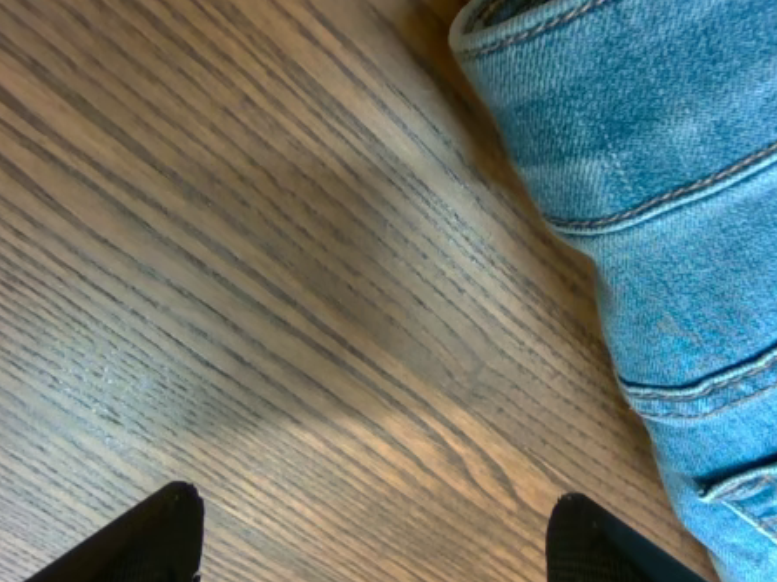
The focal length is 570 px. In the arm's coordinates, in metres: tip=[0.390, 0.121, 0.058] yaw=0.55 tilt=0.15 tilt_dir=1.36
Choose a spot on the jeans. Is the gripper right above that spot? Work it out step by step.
Jeans: pixel (727, 225)
Going straight down, the gripper lands at: (351, 356)
Gap right in the image ≈ 0.062 m
Gap up in the image ≈ 0.047 m
Image right, in the arm's axes = (cos(yaw), sin(yaw)) = (cos(0.55), sin(0.55)) = (0.853, 0.523)
Image up, in the arm's axes = (-sin(yaw), cos(yaw)) = (-0.523, 0.853)
Move = gap right × image right + gap up × image up = 0.062 × (0.853, 0.523) + 0.047 × (-0.523, 0.853) = (0.028, 0.073) m
New position = tip + move = (0.390, 0.121) + (0.028, 0.073) = (0.418, 0.194) m
Length of the move = √(0.028² + 0.073²) = 0.078 m
Lined up (within 0.02 m)? 0.078 ≥ 0.02, so no
